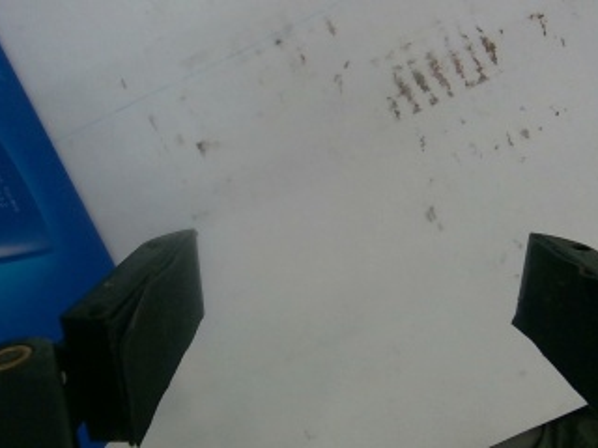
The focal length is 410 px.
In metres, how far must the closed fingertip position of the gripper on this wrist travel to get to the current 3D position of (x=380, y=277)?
0.15

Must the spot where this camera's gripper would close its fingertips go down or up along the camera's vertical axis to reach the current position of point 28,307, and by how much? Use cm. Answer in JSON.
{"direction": "down", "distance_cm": 2.8}

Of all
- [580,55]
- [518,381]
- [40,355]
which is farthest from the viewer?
[518,381]

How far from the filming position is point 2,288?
0.549ft

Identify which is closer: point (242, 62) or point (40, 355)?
point (40, 355)

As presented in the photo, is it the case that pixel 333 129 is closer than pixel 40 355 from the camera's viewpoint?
No

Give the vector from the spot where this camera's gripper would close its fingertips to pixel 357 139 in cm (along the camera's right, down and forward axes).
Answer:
(2.1, -5.9, 13.0)

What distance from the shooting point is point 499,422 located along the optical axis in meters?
0.26

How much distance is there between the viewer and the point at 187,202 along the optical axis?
0.25 m

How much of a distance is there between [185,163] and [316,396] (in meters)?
0.17

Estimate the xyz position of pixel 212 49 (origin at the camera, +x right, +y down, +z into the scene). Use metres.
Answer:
(-0.050, -0.102, 0.238)

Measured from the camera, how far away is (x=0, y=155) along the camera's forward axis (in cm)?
19.7

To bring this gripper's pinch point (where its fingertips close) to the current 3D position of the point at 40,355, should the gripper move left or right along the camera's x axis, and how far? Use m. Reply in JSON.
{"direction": "left", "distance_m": 0.055}

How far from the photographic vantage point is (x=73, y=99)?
244mm

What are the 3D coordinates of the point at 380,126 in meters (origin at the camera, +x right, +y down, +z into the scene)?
(0.049, -0.059, 0.242)

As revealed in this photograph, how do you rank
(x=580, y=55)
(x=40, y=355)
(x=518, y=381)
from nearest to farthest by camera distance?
(x=40, y=355) → (x=580, y=55) → (x=518, y=381)

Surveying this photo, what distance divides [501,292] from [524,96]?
0.12 metres

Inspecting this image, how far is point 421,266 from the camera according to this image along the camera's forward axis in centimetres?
25.2

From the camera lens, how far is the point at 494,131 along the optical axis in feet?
0.79

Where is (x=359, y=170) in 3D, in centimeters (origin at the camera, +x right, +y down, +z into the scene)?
(3.7, -3.2, 24.5)

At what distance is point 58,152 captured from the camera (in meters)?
0.25

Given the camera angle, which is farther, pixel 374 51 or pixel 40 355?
pixel 374 51

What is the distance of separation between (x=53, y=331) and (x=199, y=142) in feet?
0.41

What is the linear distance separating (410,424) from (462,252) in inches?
4.71

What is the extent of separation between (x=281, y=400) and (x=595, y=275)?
22.8cm

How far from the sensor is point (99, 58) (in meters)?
0.24

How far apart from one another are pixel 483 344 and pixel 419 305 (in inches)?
1.99
